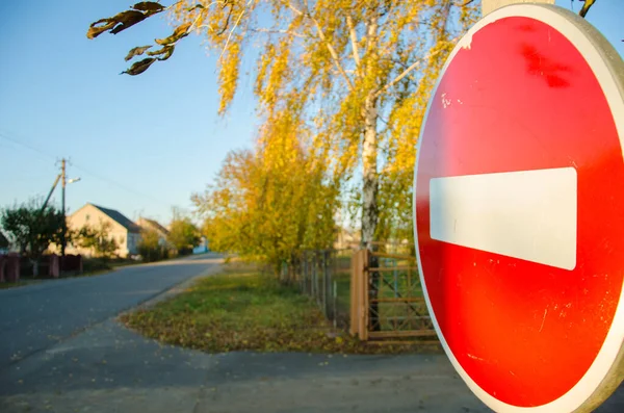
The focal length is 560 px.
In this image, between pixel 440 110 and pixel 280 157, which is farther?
pixel 280 157

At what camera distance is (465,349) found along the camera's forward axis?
1.18 metres

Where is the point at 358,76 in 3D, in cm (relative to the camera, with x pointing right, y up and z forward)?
(70, 195, 837)

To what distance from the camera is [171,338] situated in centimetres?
953

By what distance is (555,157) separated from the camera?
2.93ft

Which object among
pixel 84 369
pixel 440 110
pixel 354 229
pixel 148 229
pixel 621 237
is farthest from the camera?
pixel 148 229

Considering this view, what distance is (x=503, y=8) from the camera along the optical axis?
106 cm

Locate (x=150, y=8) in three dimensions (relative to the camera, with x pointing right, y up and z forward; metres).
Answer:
(-0.48, 0.59, 1.66)

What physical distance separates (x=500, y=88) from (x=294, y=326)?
33.8ft

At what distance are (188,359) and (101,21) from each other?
22.5 feet

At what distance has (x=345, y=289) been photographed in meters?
23.2

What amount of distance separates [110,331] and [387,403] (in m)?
6.74

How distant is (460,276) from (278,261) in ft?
65.4

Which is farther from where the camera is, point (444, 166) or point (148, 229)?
point (148, 229)

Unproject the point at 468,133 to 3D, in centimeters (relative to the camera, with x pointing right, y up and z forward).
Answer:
(34, 16, 120)

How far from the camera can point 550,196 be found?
0.89 meters

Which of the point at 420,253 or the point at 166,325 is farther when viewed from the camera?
the point at 166,325

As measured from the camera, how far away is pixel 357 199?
32.8 feet

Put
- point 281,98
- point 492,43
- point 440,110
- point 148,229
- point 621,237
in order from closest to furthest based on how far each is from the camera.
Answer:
1. point 621,237
2. point 492,43
3. point 440,110
4. point 281,98
5. point 148,229

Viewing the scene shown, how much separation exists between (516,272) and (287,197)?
17014 millimetres

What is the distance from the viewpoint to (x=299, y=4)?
321 inches

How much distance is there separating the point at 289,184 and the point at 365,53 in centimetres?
943

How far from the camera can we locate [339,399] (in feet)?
18.9
